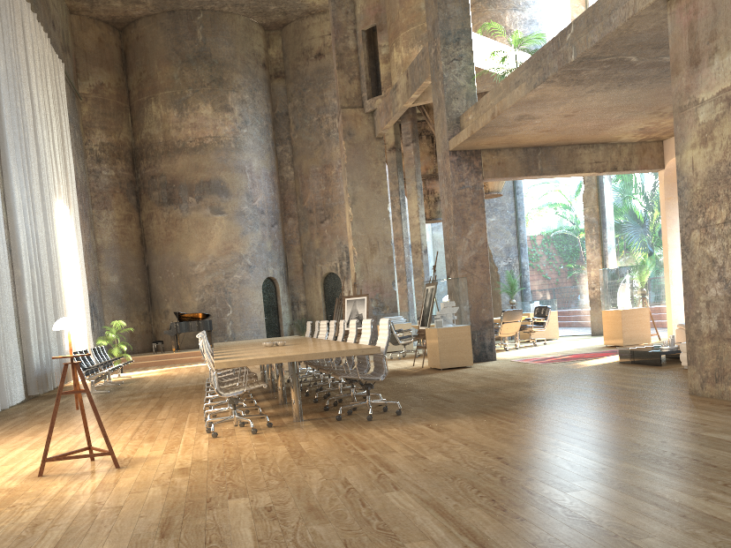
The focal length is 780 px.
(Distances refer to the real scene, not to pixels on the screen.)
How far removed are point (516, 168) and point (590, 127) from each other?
1621 mm

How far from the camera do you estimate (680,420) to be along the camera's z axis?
626 cm

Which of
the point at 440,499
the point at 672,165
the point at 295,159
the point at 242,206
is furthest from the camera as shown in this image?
the point at 295,159

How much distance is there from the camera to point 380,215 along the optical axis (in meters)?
21.2

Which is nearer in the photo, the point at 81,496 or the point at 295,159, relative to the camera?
the point at 81,496

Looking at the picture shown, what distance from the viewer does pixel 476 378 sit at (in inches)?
444

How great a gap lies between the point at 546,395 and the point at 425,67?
375 inches

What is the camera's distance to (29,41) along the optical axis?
18026 millimetres

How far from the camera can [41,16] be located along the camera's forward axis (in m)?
21.1

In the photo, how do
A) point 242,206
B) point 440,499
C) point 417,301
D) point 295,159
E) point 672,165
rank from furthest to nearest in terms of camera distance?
point 295,159, point 242,206, point 417,301, point 672,165, point 440,499

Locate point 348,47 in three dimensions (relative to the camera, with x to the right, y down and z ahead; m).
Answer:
(-0.45, -5.93, 21.38)

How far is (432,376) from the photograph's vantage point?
1218 cm

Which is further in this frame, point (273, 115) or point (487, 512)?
point (273, 115)

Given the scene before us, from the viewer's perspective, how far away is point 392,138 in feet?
73.5

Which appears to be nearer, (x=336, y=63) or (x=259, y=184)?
(x=336, y=63)

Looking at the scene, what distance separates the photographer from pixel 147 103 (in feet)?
89.4

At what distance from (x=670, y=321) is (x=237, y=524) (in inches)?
504

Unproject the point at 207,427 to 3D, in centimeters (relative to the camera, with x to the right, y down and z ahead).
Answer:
(-164, 159, 791)

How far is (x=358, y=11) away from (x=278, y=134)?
8789mm

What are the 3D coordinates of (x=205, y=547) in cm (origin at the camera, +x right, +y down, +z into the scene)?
(-81, 137, 378)

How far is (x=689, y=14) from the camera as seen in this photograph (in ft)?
24.8

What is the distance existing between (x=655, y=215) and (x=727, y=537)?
34456 millimetres

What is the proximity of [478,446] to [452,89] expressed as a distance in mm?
9726
